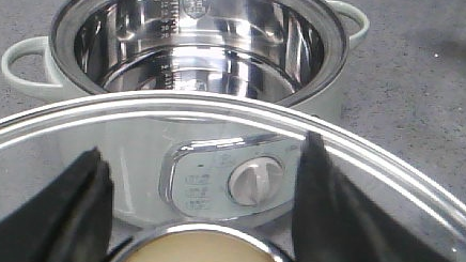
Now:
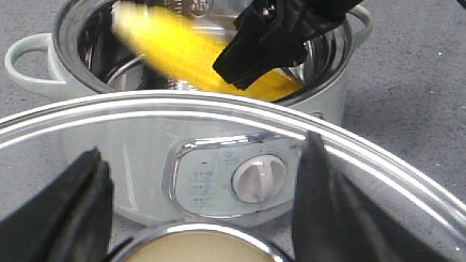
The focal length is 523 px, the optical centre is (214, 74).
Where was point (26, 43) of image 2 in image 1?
[22, 46]
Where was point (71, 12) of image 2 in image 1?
[67, 15]
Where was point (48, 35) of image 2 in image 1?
[45, 38]
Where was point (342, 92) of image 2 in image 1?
[339, 94]
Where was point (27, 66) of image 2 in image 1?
[24, 70]
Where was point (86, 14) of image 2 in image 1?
[82, 17]
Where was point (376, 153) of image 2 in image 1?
moved
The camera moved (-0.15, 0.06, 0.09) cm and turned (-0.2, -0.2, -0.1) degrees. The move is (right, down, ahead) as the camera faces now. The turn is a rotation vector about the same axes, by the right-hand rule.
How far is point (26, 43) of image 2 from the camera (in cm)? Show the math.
Same point in image 1: (22, 46)
Lens distortion: small
With the camera's turn undone = (22, 46) rotated by (0.2, 0.2, 0.1) degrees = (24, 44)
Shift in x = 24 - 26 = -2 px, too small to triangulate
Depth ≈ 40.8 cm
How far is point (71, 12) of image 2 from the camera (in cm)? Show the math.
Same point in image 1: (67, 15)
Lens distortion: small
With the camera's turn undone = (67, 15) rotated by (0.2, 0.2, 0.1) degrees = (69, 13)
Shift in x = 69 - 71 = -2 px, too small to triangulate
Depth ≈ 42.6 cm
